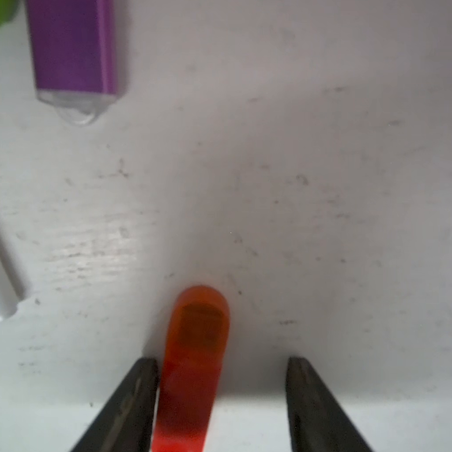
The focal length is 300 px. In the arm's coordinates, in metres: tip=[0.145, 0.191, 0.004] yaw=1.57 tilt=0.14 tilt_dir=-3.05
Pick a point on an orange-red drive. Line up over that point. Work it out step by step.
Orange-red drive: at (197, 333)
Spot straight below the gripper: (214, 376)
Offset right in the image ≈ -0.005 m
Offset up in the image ≈ 0.022 m
Image right, in the arm's axes = (cos(yaw), sin(yaw)) = (cos(1.57), sin(1.57)) = (0.001, 1.000)
Image up, in the arm's axes = (-sin(yaw), cos(yaw)) = (-1.000, 0.001)
Move = offset right × image right + offset up × image up = -0.005 × (0.001, 1.000) + 0.022 × (-1.000, 0.001) = (-0.022, -0.005) m
Goal = tip + move = (0.145, 0.191) + (-0.022, -0.005) = (0.123, 0.186) m
Distance to move = √((-0.022)² + (-0.005)²) = 0.023 m
Lined up to begin with (within 0.02 m)? 0.023 ≥ 0.02, so no
